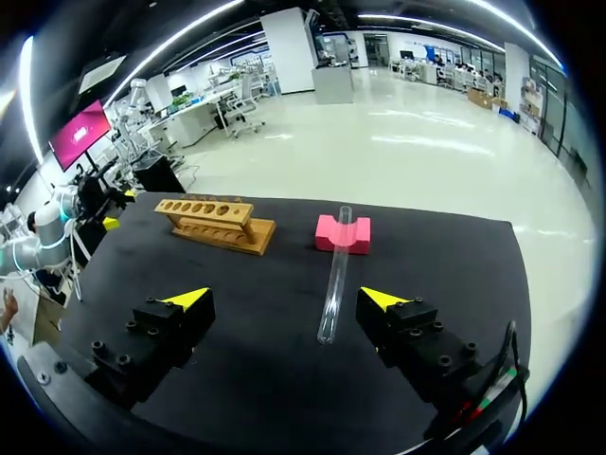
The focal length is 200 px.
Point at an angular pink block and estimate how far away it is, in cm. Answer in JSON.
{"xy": [327, 231], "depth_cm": 28.6}
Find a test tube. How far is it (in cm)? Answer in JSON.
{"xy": [327, 329], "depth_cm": 22.1}
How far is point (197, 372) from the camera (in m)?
0.20
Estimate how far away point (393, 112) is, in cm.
257.3
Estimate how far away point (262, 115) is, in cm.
347.5
